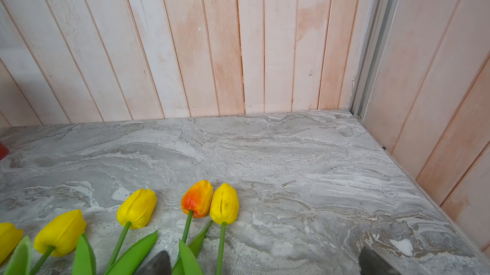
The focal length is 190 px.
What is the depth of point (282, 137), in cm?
38.6
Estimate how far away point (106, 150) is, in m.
0.36
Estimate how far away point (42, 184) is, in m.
0.30
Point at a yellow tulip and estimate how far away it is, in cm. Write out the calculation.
Location: (223, 212)
Endpoints: (212, 201), (238, 207)
Size in the image = √((238 - 212)² + (207 - 201)²) = 27 px
Actual size ≈ 3.2 cm
Depth = focal length × actual size / size in the image = 190 × 3.2 / 27 = 22.5 cm
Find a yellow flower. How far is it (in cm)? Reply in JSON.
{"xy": [59, 235], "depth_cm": 20.3}
